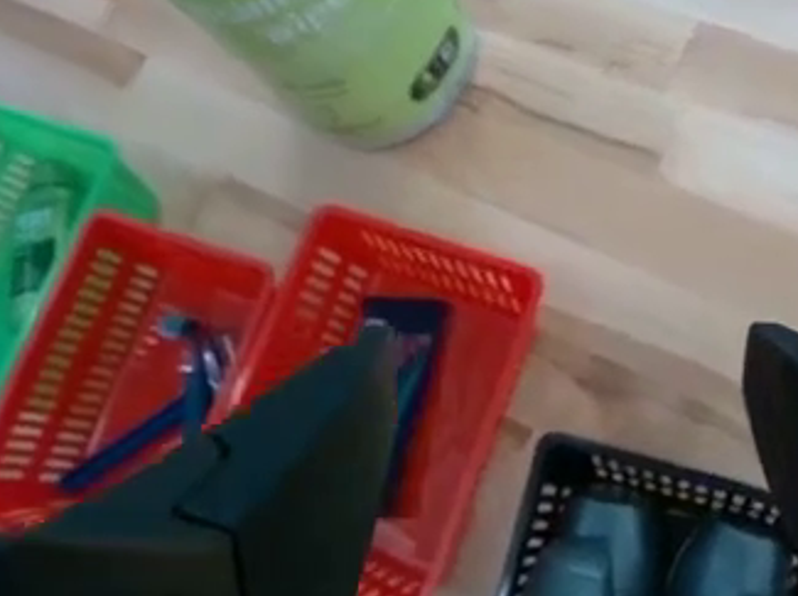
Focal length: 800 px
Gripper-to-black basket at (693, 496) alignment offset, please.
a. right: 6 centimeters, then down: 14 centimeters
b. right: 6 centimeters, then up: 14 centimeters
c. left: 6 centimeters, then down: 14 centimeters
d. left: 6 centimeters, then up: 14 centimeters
a
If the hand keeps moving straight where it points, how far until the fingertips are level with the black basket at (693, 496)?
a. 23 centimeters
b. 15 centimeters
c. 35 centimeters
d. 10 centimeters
b
